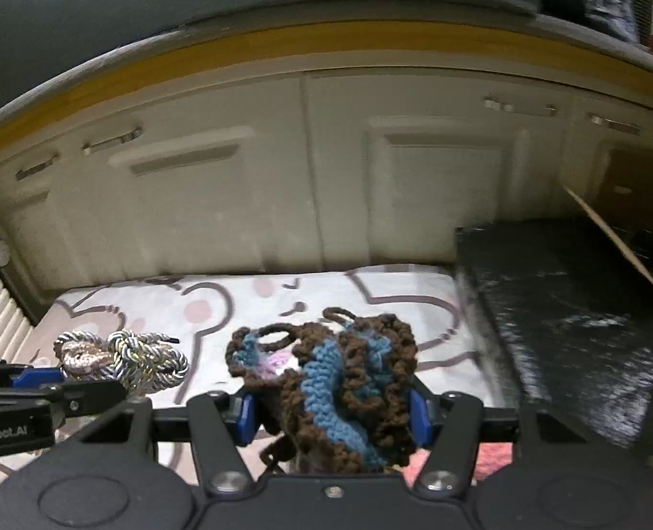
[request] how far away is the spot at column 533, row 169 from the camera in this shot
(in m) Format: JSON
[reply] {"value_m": 0.424}
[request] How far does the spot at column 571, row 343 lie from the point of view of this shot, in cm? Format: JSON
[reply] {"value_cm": 28.7}
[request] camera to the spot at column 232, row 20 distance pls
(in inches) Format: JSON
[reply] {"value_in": 11.6}
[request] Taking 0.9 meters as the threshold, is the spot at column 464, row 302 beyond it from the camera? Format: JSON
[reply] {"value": false}
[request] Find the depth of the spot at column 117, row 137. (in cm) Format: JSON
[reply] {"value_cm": 40.1}
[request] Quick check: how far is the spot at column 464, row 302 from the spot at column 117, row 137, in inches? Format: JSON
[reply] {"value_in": 20.2}
